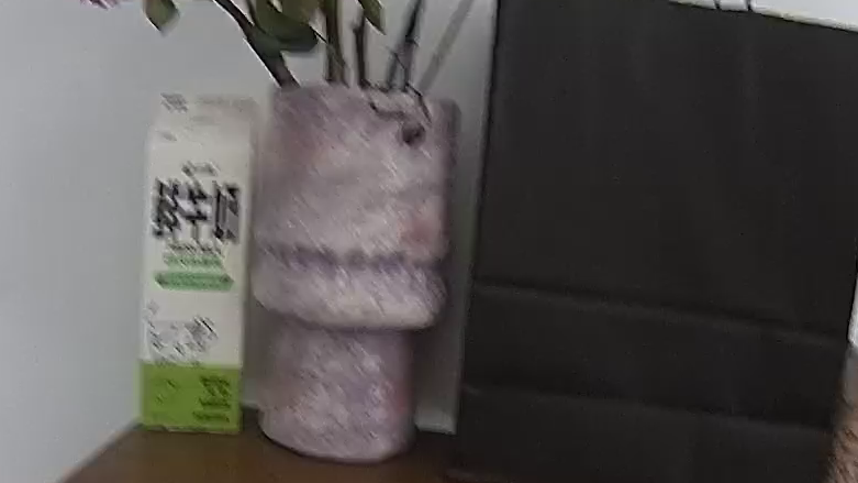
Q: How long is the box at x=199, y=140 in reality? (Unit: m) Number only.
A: 0.232
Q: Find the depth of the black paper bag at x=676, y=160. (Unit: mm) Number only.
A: 471
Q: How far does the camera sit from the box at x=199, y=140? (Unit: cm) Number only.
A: 53.2
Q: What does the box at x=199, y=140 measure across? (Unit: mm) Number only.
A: 71
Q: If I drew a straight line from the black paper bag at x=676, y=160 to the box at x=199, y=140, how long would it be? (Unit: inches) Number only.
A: 12.2
